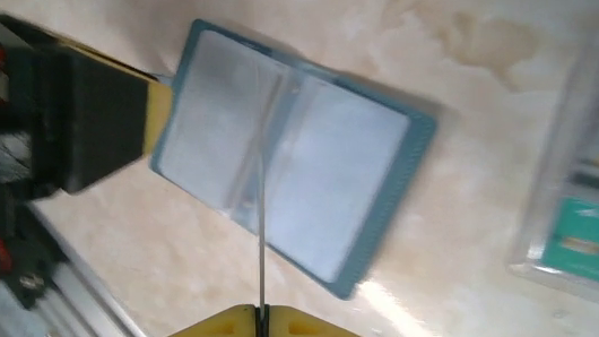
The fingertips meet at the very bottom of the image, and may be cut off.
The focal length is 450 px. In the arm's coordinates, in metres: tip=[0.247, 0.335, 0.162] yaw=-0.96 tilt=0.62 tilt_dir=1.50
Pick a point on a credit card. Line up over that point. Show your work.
Credit card: at (261, 191)
Going straight down, the gripper lands at: (408, 210)
Error right in the picture ≈ -0.077 m
Error up in the picture ≈ 0.006 m
Picture right, in the arm's axes = (cos(yaw), sin(yaw)) = (cos(-0.96), sin(-0.96)) = (0.574, -0.819)
Picture up, in the arm's axes = (-sin(yaw), cos(yaw)) = (0.819, 0.574)
Move = error right × picture right + error up × picture up = -0.077 × (0.574, -0.819) + 0.006 × (0.819, 0.574) = (-0.039, 0.067) m
Goal = tip + move = (0.247, 0.335) + (-0.039, 0.067) = (0.208, 0.402) m
Distance to move = √((-0.039)² + 0.067²) = 0.078 m
Lined up before moving (within 0.02 m)? 0.078 ≥ 0.02, so no
